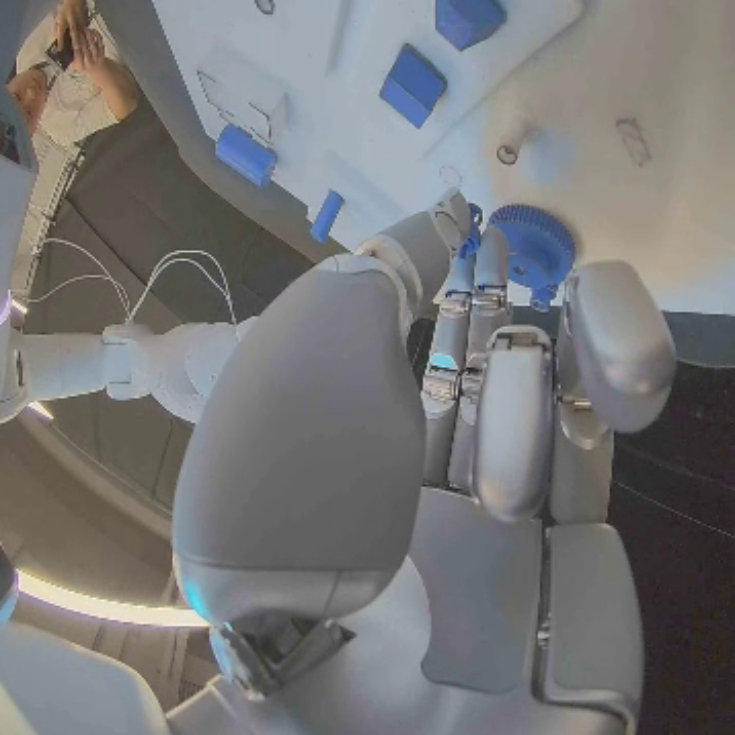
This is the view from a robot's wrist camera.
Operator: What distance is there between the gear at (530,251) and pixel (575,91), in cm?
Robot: about 7.6 centimetres
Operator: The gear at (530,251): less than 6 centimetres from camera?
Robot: no
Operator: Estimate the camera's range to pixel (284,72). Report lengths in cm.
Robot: about 13.2 centimetres
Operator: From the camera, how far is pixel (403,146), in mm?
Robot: about 140 millimetres
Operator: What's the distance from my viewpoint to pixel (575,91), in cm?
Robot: about 6.2 centimetres
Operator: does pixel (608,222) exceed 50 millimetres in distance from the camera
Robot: yes
